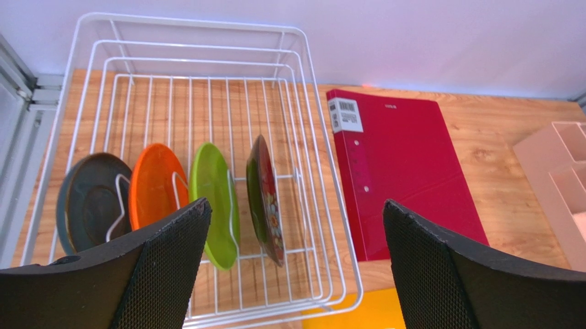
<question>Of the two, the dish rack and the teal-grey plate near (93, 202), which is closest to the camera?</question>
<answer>the teal-grey plate</answer>
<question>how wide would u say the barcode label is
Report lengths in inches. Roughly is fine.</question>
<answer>2 inches</answer>
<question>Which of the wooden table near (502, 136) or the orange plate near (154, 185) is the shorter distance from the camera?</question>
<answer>the orange plate</answer>
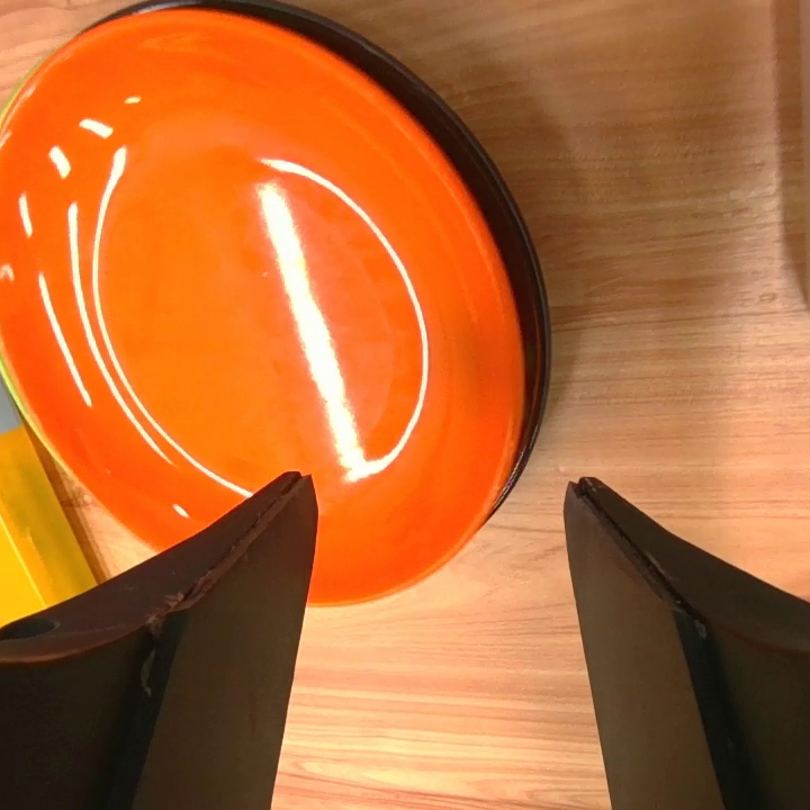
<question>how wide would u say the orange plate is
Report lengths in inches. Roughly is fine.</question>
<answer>6 inches</answer>
